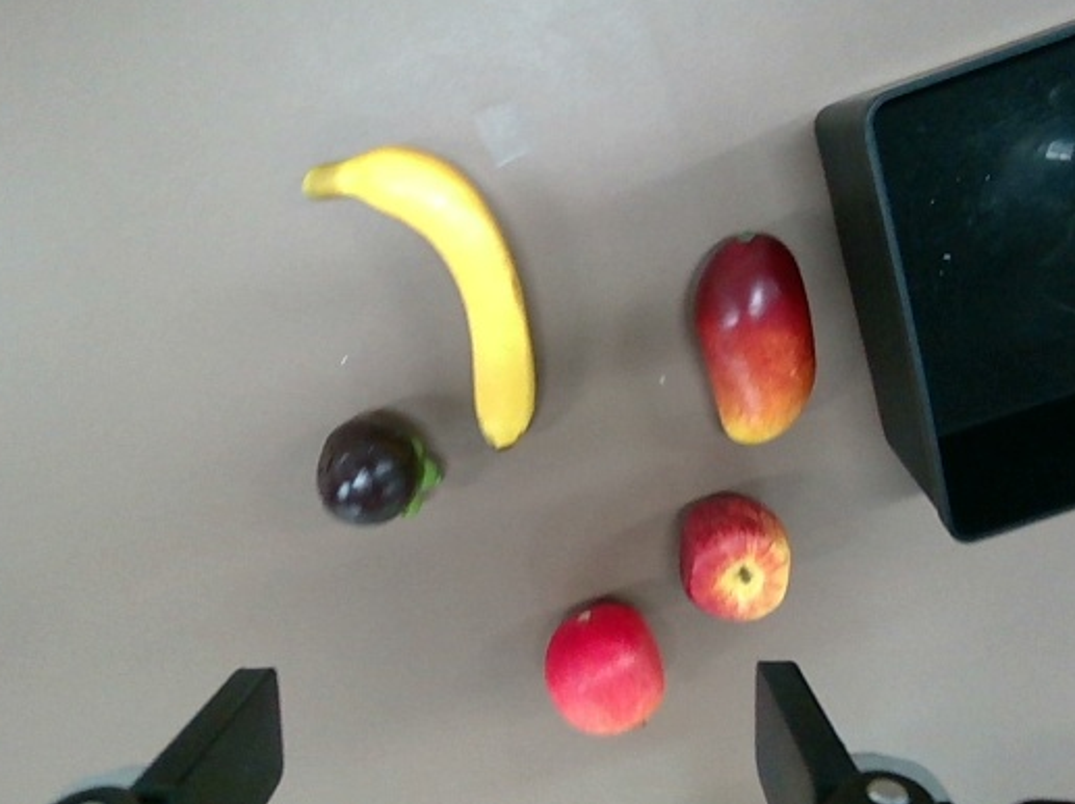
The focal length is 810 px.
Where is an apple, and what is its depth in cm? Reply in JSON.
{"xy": [601, 655], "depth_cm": 49.1}
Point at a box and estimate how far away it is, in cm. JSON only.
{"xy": [1032, 194], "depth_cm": 46.7}
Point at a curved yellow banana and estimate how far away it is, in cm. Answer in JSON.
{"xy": [408, 183], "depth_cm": 42.2}
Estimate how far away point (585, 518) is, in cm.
52.1
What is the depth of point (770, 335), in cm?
42.8
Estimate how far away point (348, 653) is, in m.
0.55
